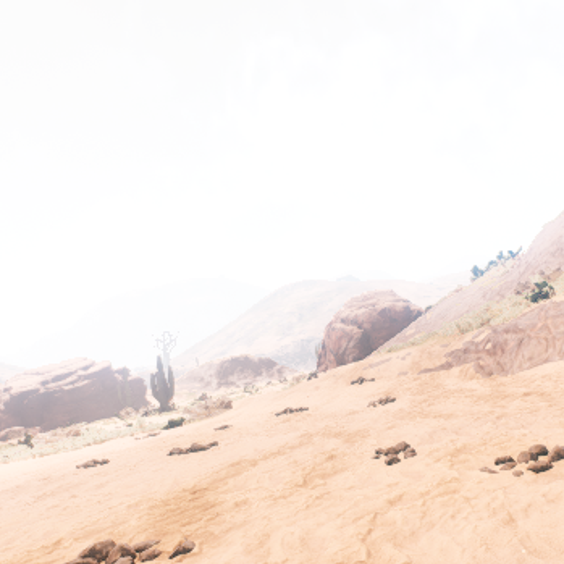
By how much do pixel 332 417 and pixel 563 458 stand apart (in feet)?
17.2

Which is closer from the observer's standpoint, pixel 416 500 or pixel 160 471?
pixel 416 500

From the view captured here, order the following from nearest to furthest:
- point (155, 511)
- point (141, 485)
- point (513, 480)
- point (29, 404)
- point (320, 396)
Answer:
1. point (513, 480)
2. point (155, 511)
3. point (141, 485)
4. point (320, 396)
5. point (29, 404)

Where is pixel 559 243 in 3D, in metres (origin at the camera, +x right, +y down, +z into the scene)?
(7.62, -1.01, 13.50)

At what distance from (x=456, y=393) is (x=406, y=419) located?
1.72 m

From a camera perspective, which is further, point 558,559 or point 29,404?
point 29,404

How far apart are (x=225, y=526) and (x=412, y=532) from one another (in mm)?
1467

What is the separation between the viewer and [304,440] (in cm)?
678

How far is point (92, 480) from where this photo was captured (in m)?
7.20

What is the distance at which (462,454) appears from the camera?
13.7 ft

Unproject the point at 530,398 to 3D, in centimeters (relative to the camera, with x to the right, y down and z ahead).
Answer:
(323, 152, 631)

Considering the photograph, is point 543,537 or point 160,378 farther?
point 160,378

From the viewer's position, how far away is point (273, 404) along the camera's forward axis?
41.3 feet

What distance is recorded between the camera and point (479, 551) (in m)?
2.24

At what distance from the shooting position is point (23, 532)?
4771 mm

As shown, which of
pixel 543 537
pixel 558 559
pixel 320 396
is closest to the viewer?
pixel 558 559

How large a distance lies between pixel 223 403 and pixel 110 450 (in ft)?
13.7

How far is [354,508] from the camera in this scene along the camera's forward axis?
11.1 feet

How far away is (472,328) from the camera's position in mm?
11246

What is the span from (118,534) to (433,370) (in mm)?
8056

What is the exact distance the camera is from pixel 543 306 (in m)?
9.51

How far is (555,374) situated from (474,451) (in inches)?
172

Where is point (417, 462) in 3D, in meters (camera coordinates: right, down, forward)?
(1.18, 1.57, 4.26)
